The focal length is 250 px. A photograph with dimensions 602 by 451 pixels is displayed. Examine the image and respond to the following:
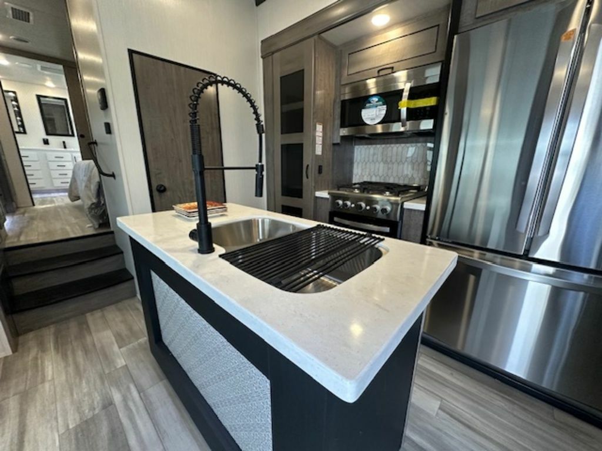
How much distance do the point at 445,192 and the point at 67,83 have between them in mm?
6308

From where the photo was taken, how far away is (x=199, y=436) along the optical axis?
1.17 metres

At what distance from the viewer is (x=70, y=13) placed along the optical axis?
96.2 inches

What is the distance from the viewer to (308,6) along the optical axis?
6.91 ft

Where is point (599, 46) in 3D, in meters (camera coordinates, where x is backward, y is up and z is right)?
(-0.97, 0.71, 1.18)

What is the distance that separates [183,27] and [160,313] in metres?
2.33

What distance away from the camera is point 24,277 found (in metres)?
2.01

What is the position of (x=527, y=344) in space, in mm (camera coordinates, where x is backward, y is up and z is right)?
(-1320, -639, 1212)

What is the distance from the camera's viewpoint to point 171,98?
7.02ft

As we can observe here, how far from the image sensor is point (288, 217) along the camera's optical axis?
1370 millimetres

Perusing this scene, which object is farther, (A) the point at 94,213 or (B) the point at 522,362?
(A) the point at 94,213

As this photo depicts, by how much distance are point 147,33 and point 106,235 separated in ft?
6.39

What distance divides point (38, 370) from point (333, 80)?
309 cm

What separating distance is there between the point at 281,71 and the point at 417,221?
194 centimetres

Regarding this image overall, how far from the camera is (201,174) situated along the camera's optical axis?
2.72 feet

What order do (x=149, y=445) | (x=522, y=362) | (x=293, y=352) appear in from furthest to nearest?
(x=522, y=362)
(x=149, y=445)
(x=293, y=352)

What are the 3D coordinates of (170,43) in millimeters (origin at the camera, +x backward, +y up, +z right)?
(-2068, 1534, -1099)

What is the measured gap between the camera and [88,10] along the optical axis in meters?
1.81

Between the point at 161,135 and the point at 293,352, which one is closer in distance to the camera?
the point at 293,352

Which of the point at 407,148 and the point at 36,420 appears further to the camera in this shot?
the point at 407,148

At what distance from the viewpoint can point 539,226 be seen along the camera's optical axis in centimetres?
119

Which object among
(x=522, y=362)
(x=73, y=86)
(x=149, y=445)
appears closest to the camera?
(x=149, y=445)

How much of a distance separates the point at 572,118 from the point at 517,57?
0.38 metres
